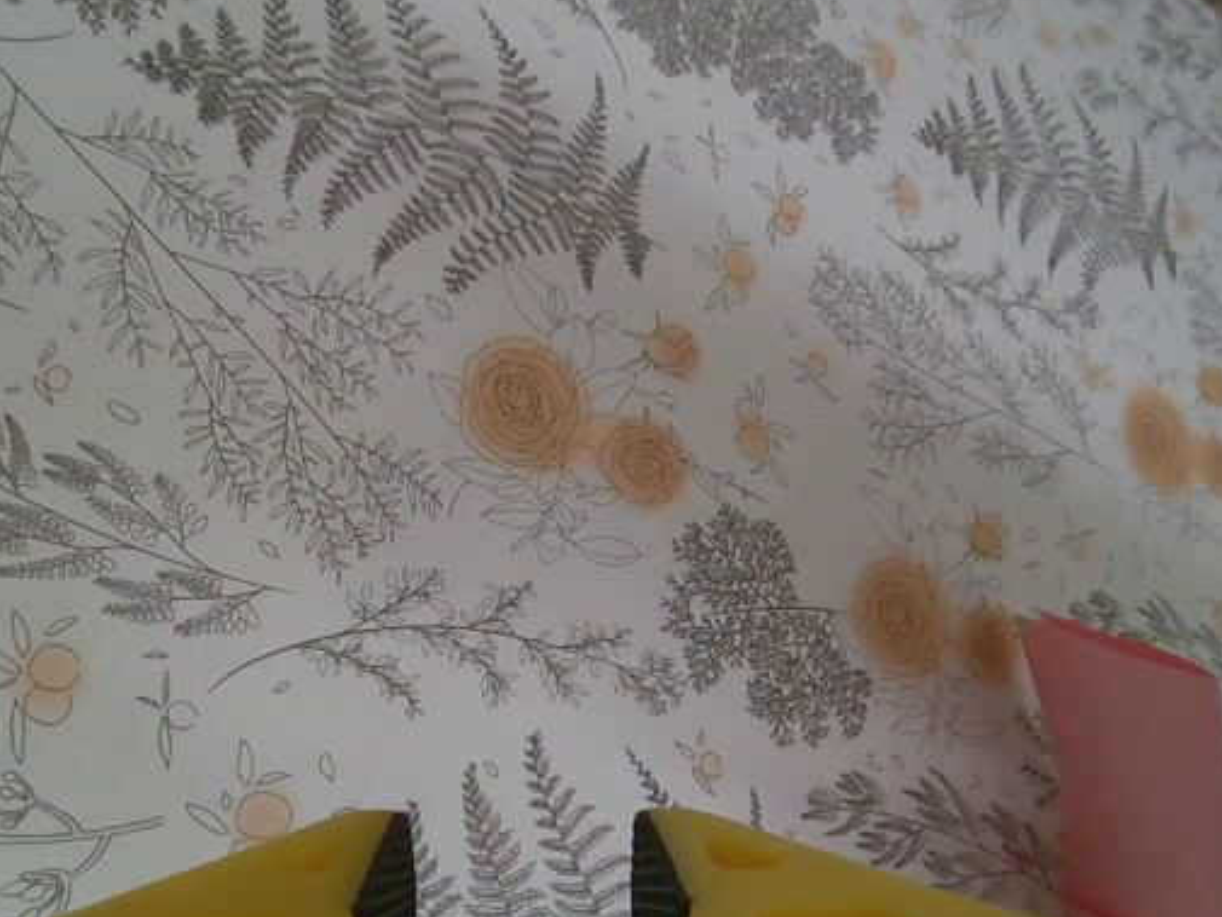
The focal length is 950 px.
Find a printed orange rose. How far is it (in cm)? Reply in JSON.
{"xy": [523, 395], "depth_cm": 27.2}
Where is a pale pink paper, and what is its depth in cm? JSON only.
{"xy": [1157, 852], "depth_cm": 27.2}
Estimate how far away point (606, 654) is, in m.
0.265
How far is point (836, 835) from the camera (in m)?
0.283
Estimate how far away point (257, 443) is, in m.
0.238
